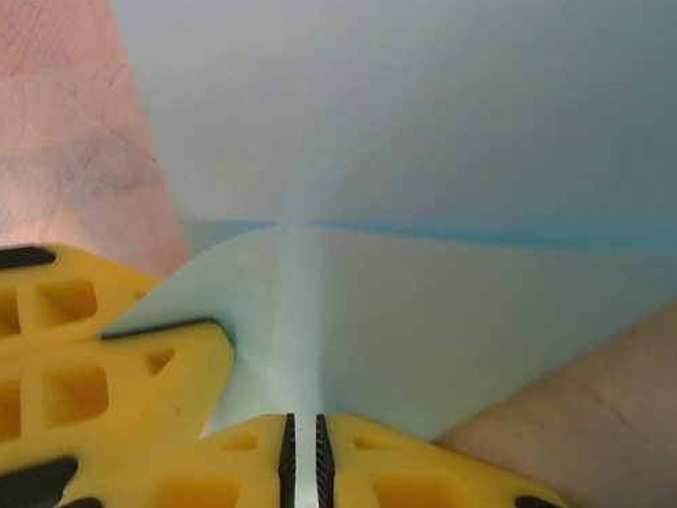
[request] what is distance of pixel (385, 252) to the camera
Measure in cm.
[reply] Pixel (385, 252) sits about 7.3 cm away.
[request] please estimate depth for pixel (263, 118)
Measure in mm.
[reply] The camera is 82 mm from pixel (263, 118).
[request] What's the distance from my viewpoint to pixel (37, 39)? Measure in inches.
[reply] 5.3 in, roughly.
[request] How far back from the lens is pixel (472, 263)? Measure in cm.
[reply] About 6.4 cm from the camera.
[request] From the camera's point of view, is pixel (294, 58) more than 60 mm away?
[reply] Yes.
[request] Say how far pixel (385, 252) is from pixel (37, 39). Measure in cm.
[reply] The distance is about 12.2 cm.
